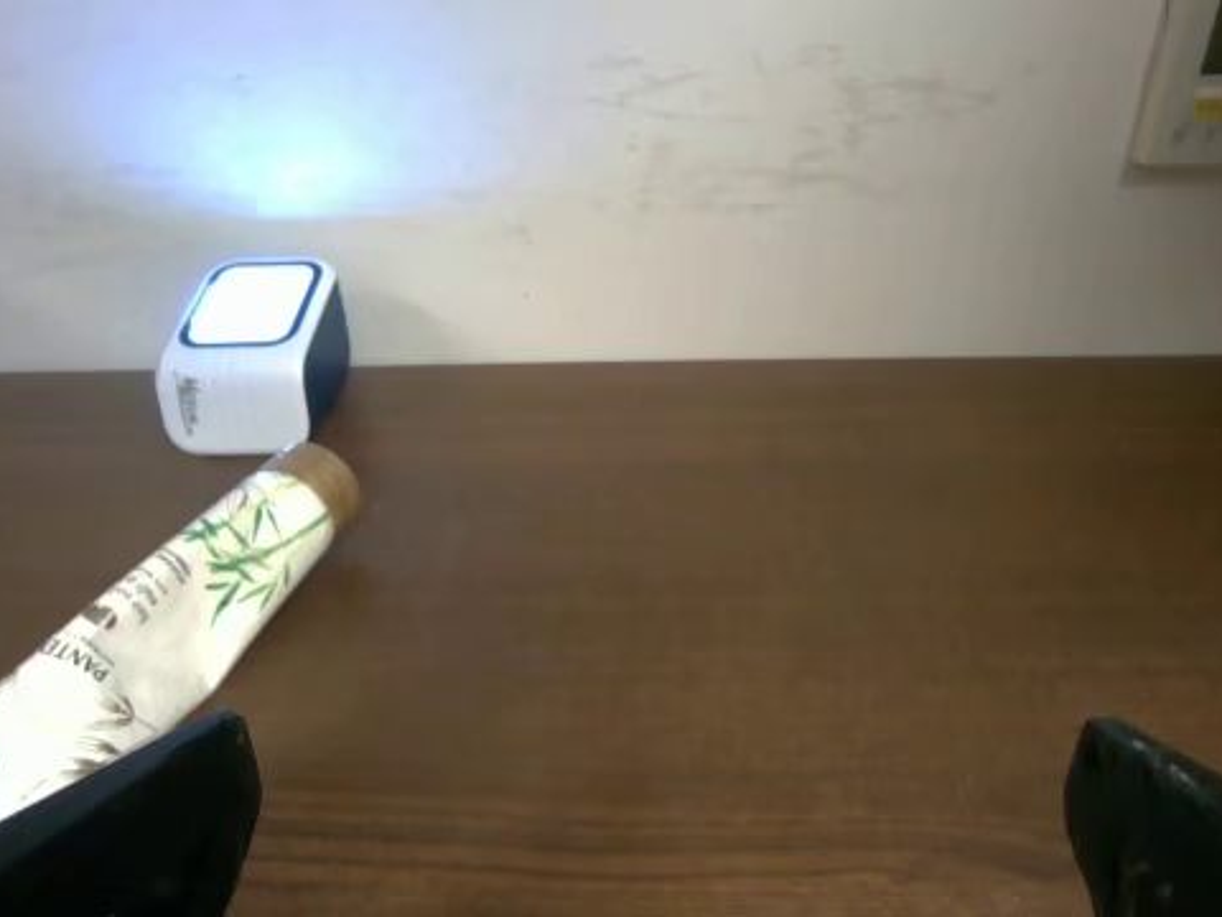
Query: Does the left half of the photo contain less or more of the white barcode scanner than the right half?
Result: More
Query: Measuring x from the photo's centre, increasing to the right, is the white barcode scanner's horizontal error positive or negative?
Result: Negative
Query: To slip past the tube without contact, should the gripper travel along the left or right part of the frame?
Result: Right
